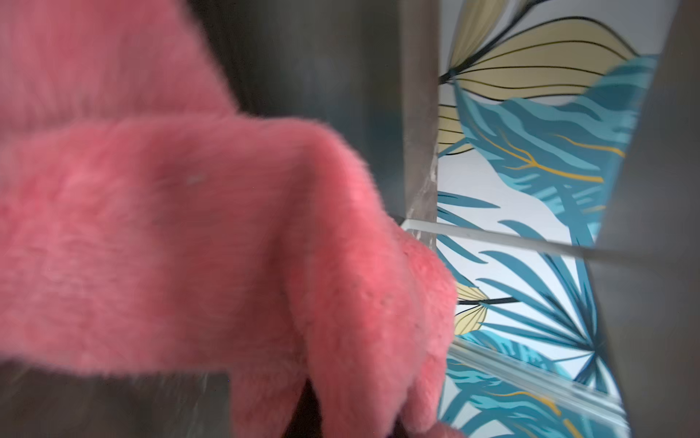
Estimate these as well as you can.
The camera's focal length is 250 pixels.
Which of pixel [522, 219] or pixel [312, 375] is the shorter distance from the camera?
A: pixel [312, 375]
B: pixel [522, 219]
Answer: A: pixel [312, 375]
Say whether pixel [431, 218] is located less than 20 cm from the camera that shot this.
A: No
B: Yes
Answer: A: No
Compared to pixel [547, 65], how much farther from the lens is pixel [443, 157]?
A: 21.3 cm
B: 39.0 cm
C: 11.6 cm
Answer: C: 11.6 cm
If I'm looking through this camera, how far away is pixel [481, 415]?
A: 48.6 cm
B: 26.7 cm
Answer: A: 48.6 cm
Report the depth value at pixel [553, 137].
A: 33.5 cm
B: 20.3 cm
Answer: A: 33.5 cm
